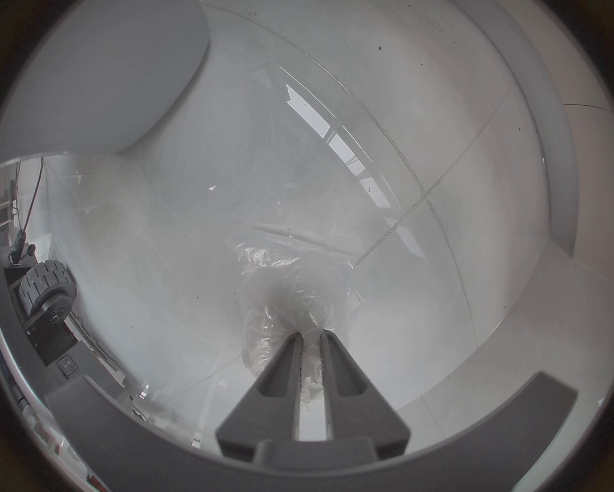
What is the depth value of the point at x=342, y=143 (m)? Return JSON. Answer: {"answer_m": 0.123}
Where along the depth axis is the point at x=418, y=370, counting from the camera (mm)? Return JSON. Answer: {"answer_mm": 232}
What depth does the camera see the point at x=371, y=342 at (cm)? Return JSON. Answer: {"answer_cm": 19.2}
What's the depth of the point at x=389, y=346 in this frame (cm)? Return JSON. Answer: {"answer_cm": 19.9}
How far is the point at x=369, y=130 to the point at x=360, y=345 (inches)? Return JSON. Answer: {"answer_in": 9.5}
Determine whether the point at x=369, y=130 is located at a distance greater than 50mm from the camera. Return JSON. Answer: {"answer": true}
